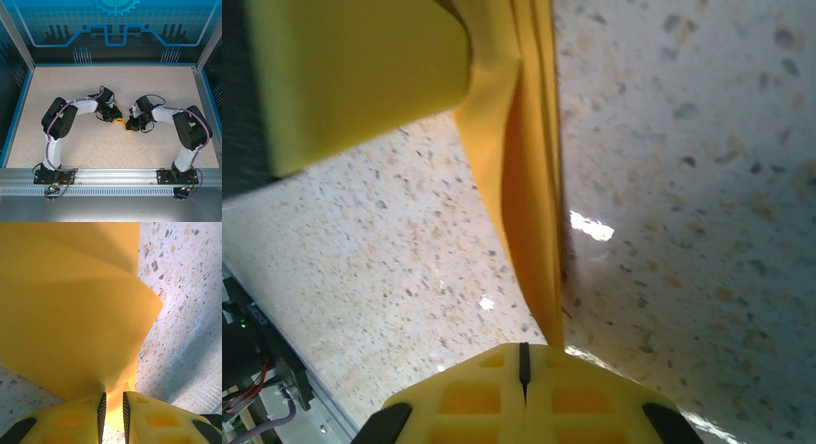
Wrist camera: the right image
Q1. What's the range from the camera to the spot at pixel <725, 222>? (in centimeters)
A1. 6.1

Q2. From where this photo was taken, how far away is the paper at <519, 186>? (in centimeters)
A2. 8.0

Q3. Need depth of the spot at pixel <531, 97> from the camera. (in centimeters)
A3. 7.5

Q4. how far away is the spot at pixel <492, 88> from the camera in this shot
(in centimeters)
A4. 7.9

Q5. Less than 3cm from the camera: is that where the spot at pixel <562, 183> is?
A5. no

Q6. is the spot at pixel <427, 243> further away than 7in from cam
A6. no

